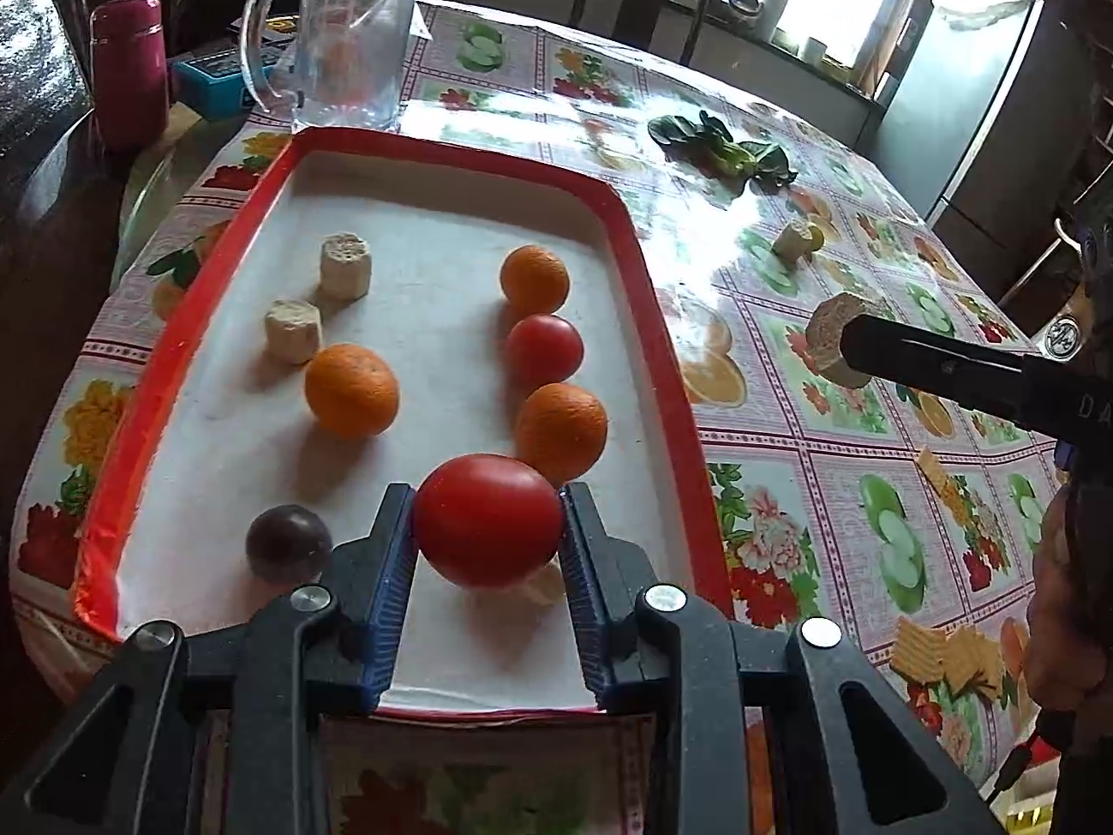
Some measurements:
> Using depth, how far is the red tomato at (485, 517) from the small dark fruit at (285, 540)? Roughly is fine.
0.07 meters.
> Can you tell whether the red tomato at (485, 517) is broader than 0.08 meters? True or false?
False.
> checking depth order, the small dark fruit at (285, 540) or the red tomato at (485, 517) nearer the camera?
The red tomato.
